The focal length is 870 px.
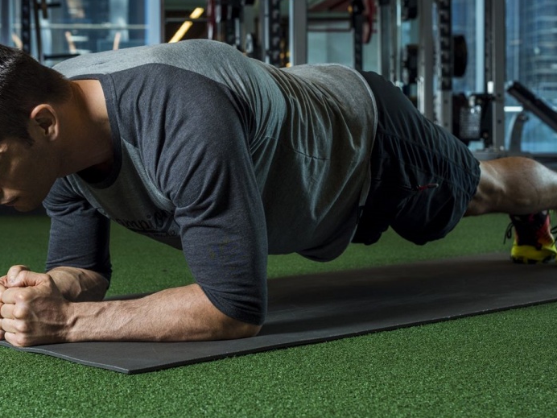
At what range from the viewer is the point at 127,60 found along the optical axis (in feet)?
4.18

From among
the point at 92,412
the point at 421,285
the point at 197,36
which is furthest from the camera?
the point at 197,36

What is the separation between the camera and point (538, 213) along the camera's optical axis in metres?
2.14

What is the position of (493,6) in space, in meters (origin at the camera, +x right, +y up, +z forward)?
(1.28, 1.20, 5.25)

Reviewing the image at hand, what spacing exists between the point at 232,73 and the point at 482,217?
274cm

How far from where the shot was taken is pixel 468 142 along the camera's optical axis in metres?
5.51

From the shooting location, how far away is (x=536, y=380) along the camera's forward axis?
108 centimetres

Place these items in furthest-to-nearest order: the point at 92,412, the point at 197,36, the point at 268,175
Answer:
the point at 197,36 → the point at 268,175 → the point at 92,412

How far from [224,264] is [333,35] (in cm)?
1030

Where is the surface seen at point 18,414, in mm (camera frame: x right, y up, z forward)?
(-278, -220, 925)

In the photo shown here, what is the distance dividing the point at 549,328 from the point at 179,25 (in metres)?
11.0

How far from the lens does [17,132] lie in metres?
1.14

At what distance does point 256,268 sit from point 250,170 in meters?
0.13

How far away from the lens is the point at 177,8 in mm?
11271

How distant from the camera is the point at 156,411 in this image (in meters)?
0.94

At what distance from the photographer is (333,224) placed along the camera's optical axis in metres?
1.60

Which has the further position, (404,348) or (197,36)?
(197,36)

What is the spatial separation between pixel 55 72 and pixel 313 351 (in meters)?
0.54

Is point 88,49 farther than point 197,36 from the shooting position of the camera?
No

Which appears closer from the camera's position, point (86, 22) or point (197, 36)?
point (86, 22)

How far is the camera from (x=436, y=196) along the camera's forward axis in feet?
5.65

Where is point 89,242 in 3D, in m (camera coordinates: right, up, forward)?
(-0.33, -0.06, 1.54)

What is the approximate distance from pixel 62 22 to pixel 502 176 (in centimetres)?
595
